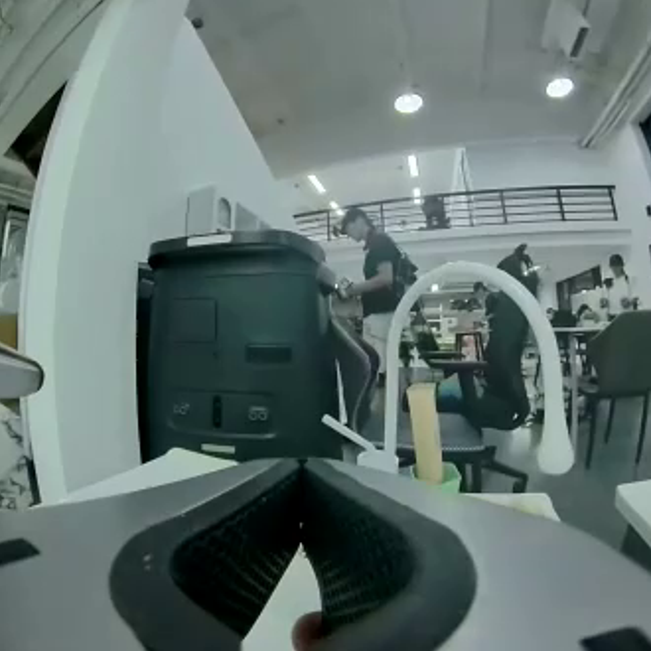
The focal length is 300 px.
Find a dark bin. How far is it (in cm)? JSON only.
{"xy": [241, 363], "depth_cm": 77.6}
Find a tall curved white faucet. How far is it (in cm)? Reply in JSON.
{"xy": [557, 458], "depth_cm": 18.0}
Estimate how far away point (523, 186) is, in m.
4.75
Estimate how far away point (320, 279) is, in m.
0.87
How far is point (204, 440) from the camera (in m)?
0.78
